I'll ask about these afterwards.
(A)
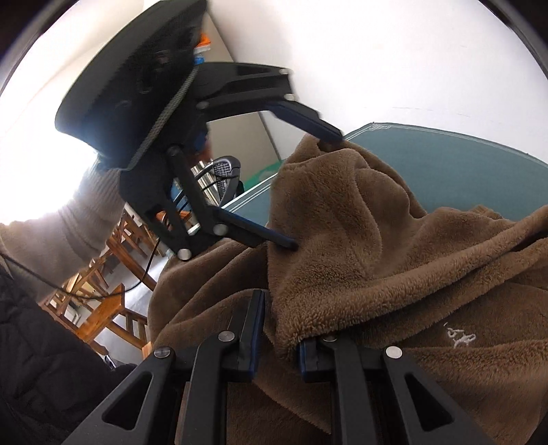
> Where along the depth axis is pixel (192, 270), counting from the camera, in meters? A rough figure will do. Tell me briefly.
0.17 m from the camera.
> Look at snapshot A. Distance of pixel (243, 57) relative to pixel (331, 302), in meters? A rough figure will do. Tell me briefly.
It comes to 1.26 m.
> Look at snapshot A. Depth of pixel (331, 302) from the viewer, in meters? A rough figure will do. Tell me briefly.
0.09 m.
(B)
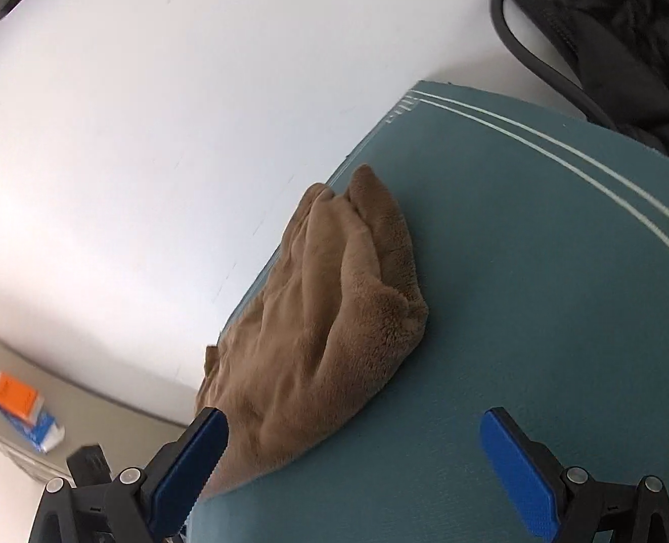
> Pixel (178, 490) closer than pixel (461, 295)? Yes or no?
Yes.
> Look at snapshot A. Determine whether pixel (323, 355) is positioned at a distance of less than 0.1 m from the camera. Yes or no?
Yes.
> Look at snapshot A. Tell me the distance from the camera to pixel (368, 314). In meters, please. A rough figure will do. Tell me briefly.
It's about 0.09 m away.
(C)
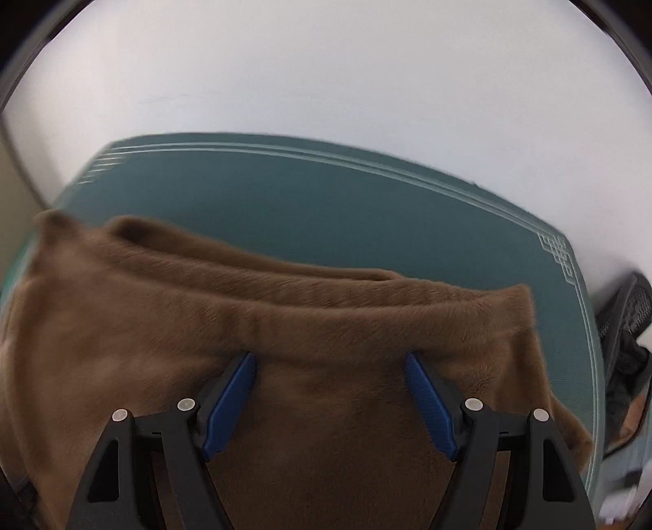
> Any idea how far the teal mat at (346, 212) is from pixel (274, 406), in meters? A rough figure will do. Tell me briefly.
Straight line: 0.18 m.
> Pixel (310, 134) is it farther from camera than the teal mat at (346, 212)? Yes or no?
Yes.
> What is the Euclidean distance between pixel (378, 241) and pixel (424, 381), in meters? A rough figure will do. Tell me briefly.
Best guess: 0.15 m.
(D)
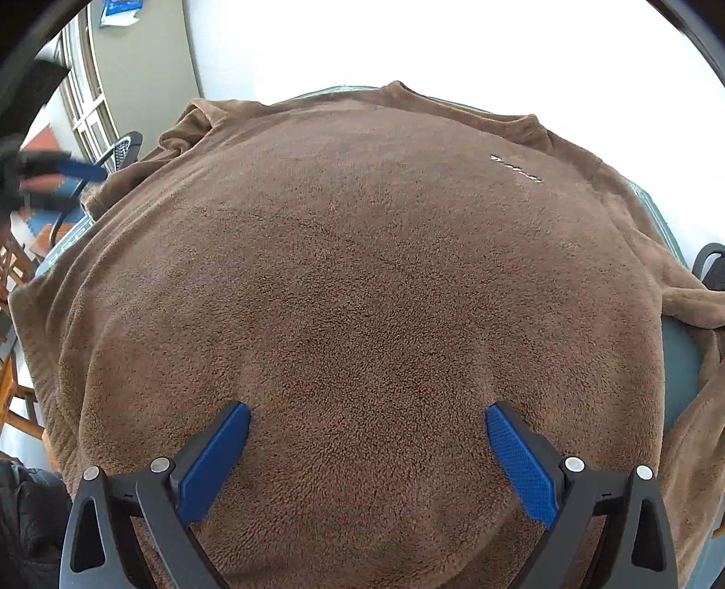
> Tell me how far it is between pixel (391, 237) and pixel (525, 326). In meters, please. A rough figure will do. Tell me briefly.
0.08 m
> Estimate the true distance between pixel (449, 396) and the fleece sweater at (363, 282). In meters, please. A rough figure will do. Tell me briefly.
Close to 0.06 m.
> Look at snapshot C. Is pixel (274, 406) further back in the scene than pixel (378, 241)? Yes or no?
No.
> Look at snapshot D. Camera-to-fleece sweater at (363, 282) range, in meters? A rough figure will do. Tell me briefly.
Depth: 0.13 m.
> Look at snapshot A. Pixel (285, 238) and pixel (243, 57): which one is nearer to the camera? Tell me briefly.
Pixel (285, 238) sits closer.
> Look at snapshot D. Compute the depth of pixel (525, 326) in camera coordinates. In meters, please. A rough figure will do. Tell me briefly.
Its depth is about 0.12 m.
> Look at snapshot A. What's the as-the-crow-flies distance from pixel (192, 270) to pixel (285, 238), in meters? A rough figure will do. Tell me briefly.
Somewhere around 0.09 m.
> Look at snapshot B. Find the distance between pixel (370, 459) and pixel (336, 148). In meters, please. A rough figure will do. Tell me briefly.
They're about 0.56 m apart.
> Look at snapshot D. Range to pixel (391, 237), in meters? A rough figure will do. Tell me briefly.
The camera is 0.15 m from pixel (391, 237).
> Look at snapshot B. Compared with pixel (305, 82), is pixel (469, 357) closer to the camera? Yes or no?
Yes.
